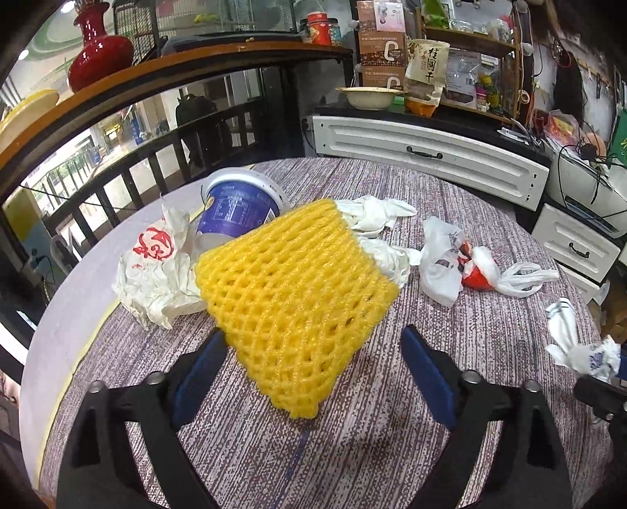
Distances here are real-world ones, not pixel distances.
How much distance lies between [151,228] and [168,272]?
77mm

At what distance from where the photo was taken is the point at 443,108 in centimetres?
61.9

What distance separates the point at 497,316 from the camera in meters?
0.157

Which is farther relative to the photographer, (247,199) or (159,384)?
(247,199)

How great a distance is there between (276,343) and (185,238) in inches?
5.68

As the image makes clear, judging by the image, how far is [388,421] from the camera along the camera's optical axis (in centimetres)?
12.0

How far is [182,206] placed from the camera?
1.144 ft

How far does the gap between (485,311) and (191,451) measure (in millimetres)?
249

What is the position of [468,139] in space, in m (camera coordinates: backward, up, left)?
(-0.497, 0.342, -0.426)

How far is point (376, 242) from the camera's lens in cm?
18.6

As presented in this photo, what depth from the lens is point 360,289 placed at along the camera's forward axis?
103 millimetres

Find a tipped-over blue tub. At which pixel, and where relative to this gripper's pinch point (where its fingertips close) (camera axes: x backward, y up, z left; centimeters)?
(239, 212), offset (-5.4, 7.6, 6.0)

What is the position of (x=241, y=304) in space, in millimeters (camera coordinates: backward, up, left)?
(-99, -18, 31)

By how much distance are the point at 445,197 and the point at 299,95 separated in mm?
1186

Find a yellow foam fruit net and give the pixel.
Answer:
[290,298]

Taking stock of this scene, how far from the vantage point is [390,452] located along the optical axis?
0.343ft

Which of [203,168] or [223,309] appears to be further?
[203,168]

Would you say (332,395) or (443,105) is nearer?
(332,395)

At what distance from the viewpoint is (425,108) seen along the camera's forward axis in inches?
21.32
